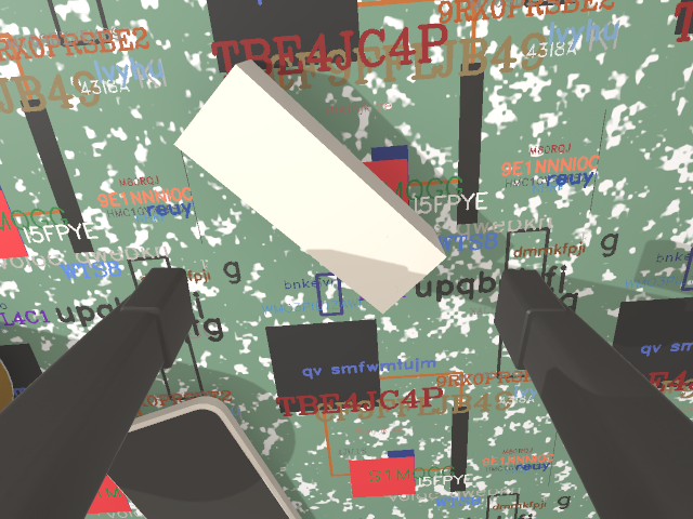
<question>Which is further off, the spot at pixel <12, 63> or the phone at <196, 467>?</question>
<answer>phone at <196, 467></answer>
<question>how far away is the spot at pixel <276, 115> from the camera in this shot
Measure in mm.</question>
<answer>147</answer>
<question>Report the depth value at the block at <311, 186>. Measure in mm.</question>
<answer>157</answer>
<question>Range to the spot at pixel <331, 55> in mm?</question>
<answer>164</answer>
<question>How far apart are the block at <311, 186> and the phone at <196, 467> in real space, point to point in mm?</question>
<answer>163</answer>
<question>Which one is more in the foreground, the spot at pixel <301, 208> or the spot at pixel <617, 241>?</question>
<answer>spot at pixel <301, 208></answer>
